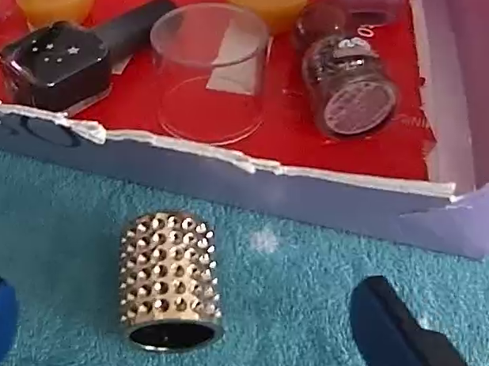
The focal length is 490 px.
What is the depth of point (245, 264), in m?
0.136
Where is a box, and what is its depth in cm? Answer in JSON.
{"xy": [481, 212], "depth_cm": 10.7}
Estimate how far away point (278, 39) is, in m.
0.200
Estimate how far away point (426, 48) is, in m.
0.193
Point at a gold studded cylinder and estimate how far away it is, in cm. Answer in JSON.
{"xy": [172, 279], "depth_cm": 11.4}
